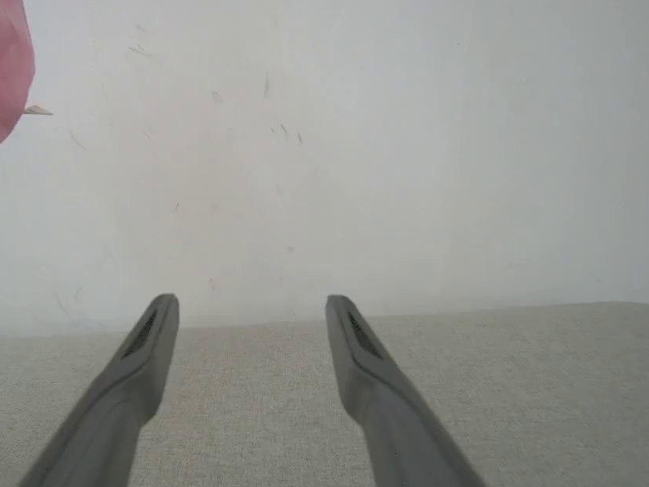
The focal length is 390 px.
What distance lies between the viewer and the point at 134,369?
73mm

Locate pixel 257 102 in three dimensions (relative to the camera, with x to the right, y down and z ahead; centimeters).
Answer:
(-8.3, -17.3, 47.2)

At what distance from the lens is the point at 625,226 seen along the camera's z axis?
57.1cm

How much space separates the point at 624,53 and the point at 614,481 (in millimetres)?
451

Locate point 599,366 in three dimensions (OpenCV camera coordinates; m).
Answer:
(0.231, 0.105, 0.363)

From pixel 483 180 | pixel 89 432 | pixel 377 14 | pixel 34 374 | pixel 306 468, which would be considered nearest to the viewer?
pixel 89 432

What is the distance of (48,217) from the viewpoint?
50.8 cm

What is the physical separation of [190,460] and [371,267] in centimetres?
37.3

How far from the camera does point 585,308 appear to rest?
467 mm

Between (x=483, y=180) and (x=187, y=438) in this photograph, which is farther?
(x=483, y=180)

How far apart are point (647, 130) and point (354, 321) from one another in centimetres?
58.3

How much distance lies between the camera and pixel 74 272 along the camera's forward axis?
545 mm

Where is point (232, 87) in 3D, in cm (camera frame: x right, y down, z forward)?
(-11.2, -18.9, 46.3)

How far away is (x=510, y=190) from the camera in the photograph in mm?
539

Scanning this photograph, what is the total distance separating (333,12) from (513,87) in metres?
0.224

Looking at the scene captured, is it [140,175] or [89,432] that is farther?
[140,175]

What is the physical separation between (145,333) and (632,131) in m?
0.614

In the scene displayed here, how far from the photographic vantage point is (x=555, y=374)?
0.352 m

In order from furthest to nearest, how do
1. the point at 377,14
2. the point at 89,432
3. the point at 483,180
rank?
1. the point at 483,180
2. the point at 377,14
3. the point at 89,432

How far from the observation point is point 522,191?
21.32 inches

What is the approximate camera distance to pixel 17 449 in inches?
10.07

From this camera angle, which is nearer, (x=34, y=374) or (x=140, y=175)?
(x=34, y=374)

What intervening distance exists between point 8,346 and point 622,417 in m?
0.620
